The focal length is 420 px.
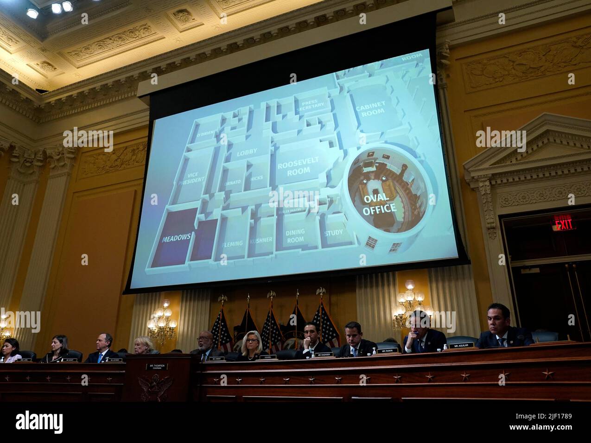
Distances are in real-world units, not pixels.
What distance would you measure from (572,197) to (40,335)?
880 cm

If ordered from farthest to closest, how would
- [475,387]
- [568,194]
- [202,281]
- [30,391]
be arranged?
1. [202,281]
2. [568,194]
3. [30,391]
4. [475,387]

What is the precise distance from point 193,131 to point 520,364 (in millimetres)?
6245

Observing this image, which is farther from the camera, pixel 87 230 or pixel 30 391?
pixel 87 230

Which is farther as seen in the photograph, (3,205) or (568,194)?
(3,205)

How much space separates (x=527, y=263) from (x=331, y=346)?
2.84 meters

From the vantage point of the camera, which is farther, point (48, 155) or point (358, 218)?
point (48, 155)

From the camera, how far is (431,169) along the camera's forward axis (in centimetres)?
536

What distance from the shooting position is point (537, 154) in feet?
17.7

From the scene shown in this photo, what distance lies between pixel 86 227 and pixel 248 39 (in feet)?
15.7

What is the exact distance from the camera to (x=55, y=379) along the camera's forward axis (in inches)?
170

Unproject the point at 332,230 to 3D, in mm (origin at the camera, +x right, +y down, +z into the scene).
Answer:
(485, 120, 5576)

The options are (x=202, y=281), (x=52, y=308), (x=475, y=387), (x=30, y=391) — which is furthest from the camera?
(x=52, y=308)

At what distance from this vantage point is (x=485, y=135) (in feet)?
19.1

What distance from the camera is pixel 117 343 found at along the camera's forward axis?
23.4 feet

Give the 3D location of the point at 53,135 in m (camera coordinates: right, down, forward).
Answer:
(-5.44, -1.93, 9.43)

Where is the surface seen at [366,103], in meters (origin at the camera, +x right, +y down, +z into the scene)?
(1.03, -1.70, 6.04)

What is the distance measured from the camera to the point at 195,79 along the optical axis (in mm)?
7735

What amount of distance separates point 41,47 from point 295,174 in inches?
263

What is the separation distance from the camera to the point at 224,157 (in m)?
6.77

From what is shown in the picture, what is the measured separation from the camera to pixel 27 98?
9.17 m

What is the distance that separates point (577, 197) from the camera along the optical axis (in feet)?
16.6

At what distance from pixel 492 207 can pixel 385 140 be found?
5.33ft
